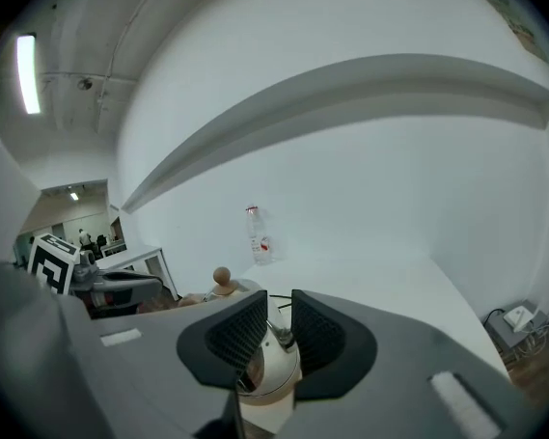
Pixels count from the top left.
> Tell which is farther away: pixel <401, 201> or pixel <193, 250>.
Pixel <193, 250> is more distant.
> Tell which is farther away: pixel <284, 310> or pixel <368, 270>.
Pixel <368, 270> is more distant.
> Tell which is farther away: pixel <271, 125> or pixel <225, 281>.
Pixel <271, 125> is more distant.
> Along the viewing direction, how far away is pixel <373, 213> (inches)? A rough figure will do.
19 inches or so.
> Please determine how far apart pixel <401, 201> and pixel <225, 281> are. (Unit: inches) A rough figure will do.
23 inches
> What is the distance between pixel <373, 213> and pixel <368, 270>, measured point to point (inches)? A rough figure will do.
Looks like 8 inches.
